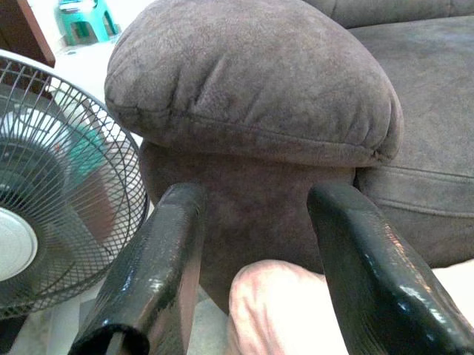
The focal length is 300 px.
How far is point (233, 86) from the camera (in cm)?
20.5
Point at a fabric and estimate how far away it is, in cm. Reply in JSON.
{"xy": [262, 79], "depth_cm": 20.6}
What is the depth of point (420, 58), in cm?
42.4
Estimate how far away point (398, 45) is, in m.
0.478
